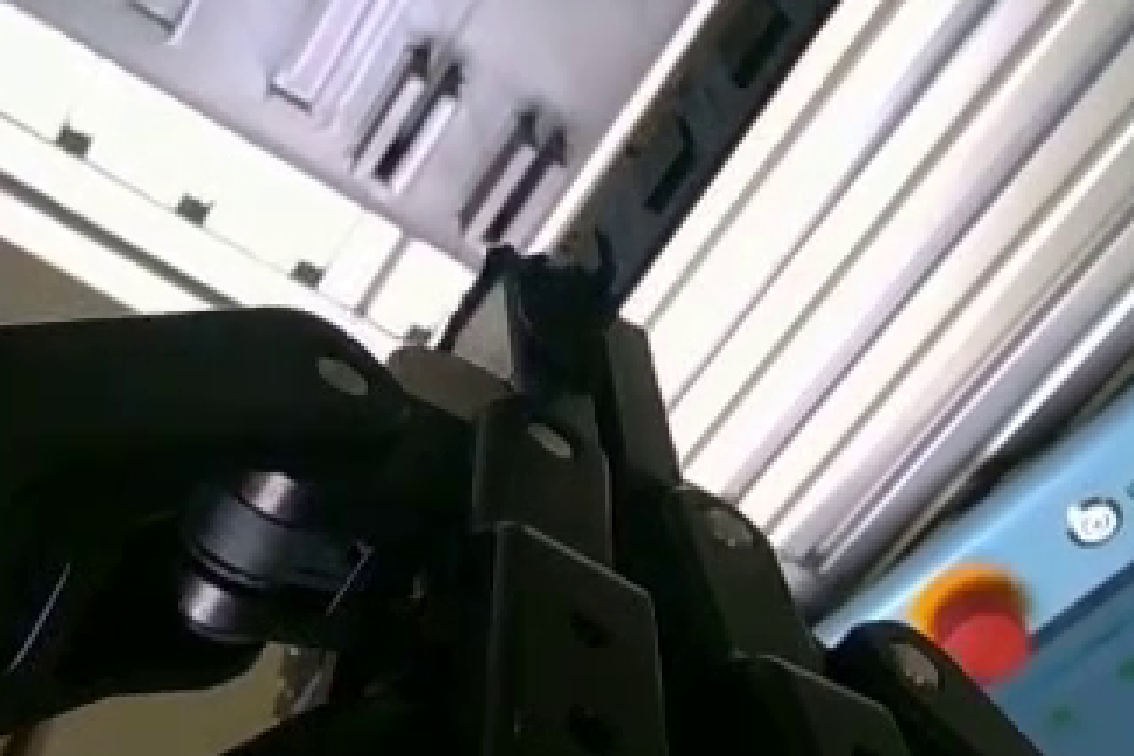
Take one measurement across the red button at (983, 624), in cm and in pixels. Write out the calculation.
Physical span ≈ 3.0 cm
Edge pixels: (952, 594), (1024, 665)
Span in pixels = √((1024 - 952)² + (665 - 594)²) = 101 px
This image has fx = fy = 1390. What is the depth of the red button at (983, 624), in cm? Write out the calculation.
Depth = focal length · physical span / span in pixels = 1390 · 3.0 / 101 = 41.3 cm
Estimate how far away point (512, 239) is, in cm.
39.7
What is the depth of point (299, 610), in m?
0.108
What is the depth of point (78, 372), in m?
0.095
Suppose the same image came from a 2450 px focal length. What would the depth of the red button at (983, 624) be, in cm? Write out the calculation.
Depth = focal length · physical span / span in pixels = 2450 · 3.0 / 101 = 72.8 cm
